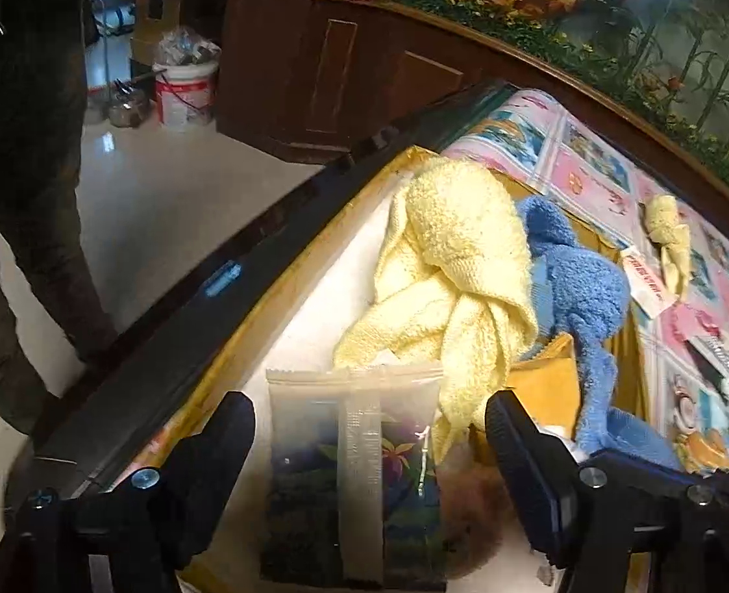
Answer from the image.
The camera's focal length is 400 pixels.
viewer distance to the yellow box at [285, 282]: 16.7 centimeters
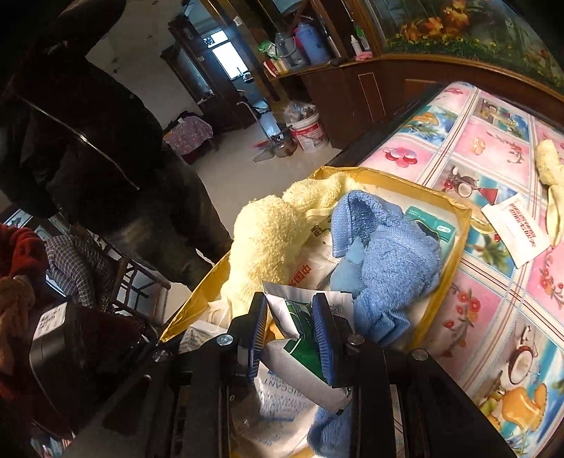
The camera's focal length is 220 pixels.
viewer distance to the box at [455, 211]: 14.5 centimeters
